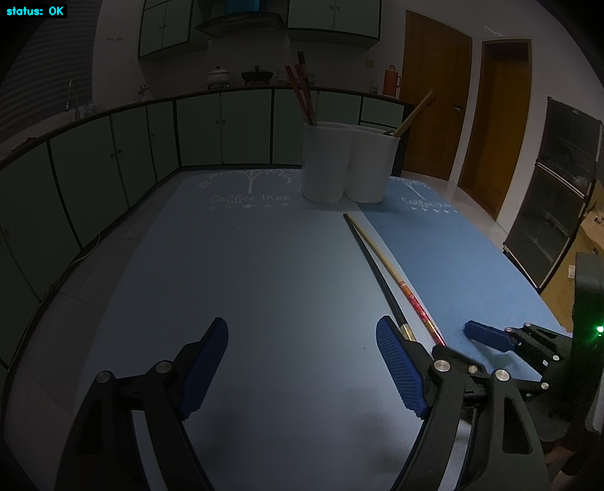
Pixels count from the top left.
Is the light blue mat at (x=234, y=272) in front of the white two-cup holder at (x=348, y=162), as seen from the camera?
yes
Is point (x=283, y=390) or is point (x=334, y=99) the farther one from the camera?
In terms of distance to the camera, between point (x=283, y=390) and point (x=334, y=99) the larger belongs to point (x=334, y=99).
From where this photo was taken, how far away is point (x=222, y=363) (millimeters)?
Point (x=222, y=363) appears at a camera distance of 150 mm.
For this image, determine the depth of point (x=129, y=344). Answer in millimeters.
From where the picture was taken, point (x=129, y=344) is about 147 mm away.
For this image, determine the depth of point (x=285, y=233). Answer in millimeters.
As far as I can tell, point (x=285, y=233) is 284 mm from the camera.
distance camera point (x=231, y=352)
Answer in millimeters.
The distance between the camera and point (x=231, y=352) comes out to 159 mm.
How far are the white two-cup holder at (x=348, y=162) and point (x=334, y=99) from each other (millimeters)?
The white two-cup holder at (x=348, y=162) and point (x=334, y=99) sit about 1661 mm from each other.
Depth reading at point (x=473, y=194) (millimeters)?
As far as I can tell, point (x=473, y=194) is 2102 mm from the camera.
